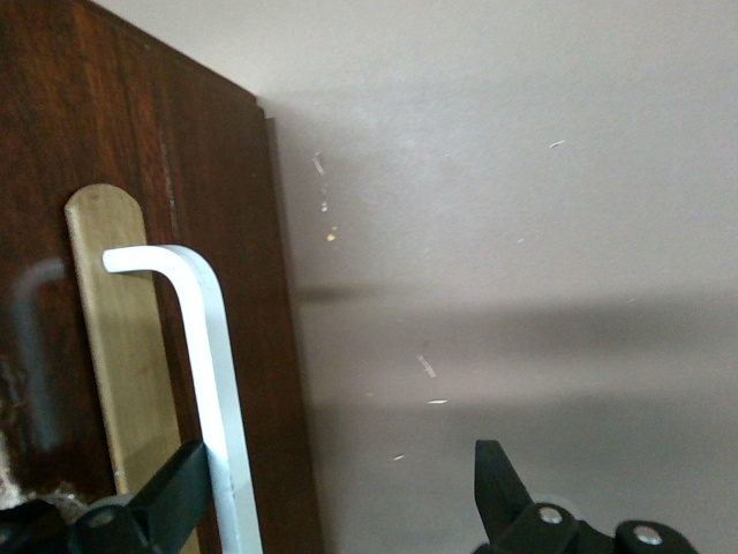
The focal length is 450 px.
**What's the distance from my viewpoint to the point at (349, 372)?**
11.4 in

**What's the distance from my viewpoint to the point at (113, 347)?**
5.7 in

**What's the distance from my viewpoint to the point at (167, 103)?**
7.4 in

